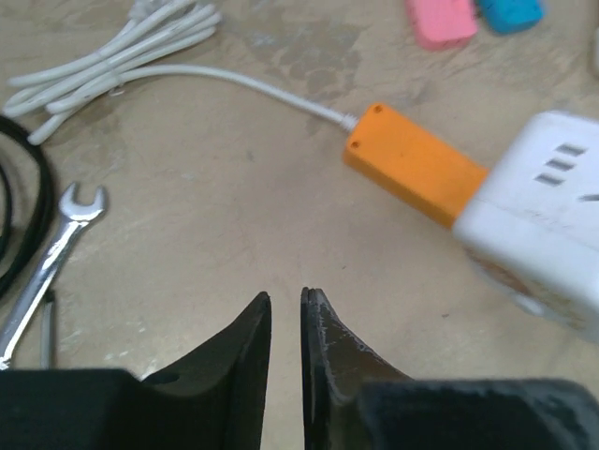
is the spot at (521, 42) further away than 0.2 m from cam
yes
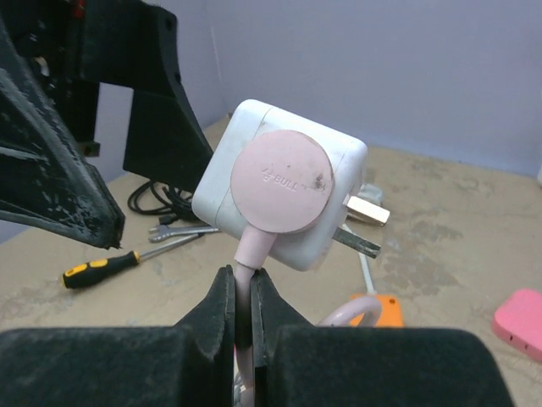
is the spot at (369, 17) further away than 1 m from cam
no
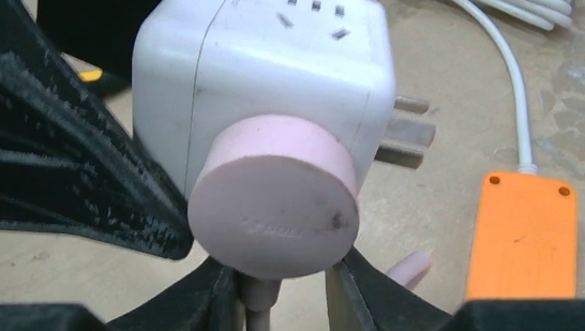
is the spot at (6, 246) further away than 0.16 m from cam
yes
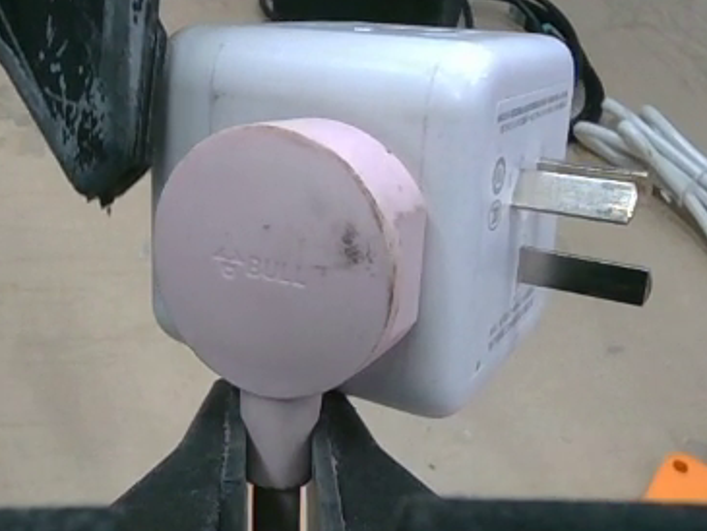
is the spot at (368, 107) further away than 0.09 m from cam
yes
